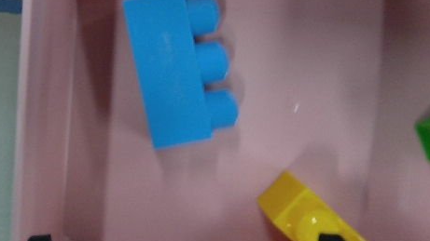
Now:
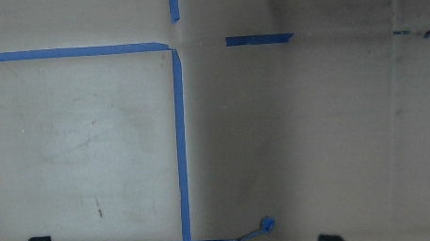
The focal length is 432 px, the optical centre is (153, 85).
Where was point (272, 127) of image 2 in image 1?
out of view
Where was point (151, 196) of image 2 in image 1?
out of view
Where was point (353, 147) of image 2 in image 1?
out of view
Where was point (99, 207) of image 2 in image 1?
out of view
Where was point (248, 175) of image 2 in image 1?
out of view
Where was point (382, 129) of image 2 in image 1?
out of view
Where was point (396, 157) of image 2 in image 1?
out of view
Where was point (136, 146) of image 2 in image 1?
out of view
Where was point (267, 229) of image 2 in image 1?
out of view
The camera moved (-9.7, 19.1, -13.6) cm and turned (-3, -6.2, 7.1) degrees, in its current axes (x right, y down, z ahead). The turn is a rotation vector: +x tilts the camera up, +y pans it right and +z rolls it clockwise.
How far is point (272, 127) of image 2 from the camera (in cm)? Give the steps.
Same point in image 1: out of view, so can't triangulate
Depth by eye ≈ 49.4 cm
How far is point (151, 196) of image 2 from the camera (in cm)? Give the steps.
Same point in image 1: out of view, so can't triangulate
Depth by eye ≈ 51.4 cm
